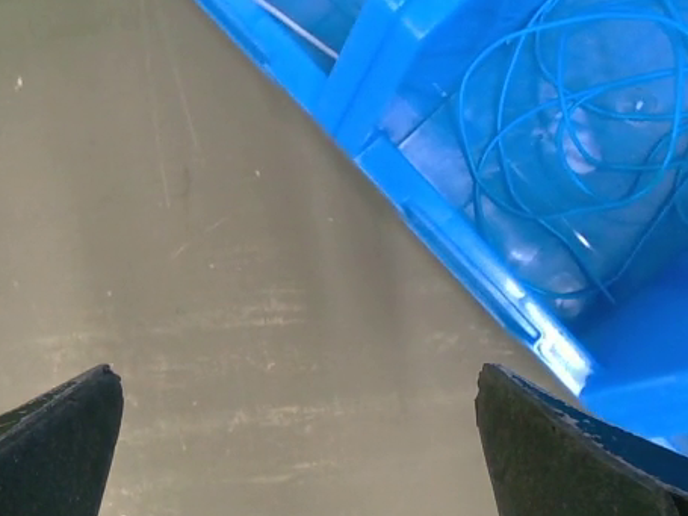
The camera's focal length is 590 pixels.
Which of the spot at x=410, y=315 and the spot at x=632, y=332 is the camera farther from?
The spot at x=410, y=315

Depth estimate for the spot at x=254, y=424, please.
12 inches

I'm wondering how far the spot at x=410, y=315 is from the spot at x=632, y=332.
4 inches

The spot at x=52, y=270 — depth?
12 inches

